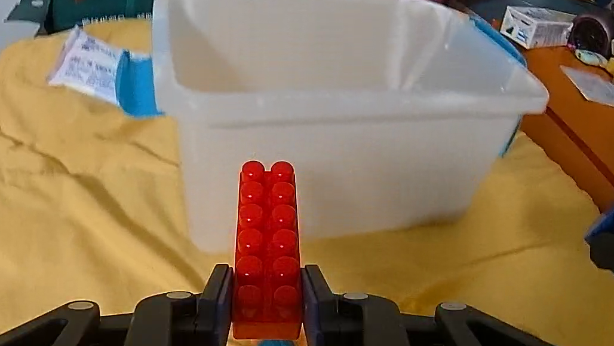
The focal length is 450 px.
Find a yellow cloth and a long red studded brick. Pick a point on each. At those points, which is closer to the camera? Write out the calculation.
Yellow cloth: at (57, 205), depth ≈ 31.8 cm
Long red studded brick: at (267, 247), depth ≈ 15.1 cm
Depths: 15.1 < 31.8
Answer: long red studded brick
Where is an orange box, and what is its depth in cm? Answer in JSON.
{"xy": [607, 139], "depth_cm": 37.0}
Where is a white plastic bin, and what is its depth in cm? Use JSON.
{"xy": [326, 133], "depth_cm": 25.5}
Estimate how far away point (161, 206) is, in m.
0.34
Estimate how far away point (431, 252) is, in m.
0.34
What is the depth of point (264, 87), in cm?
41.3
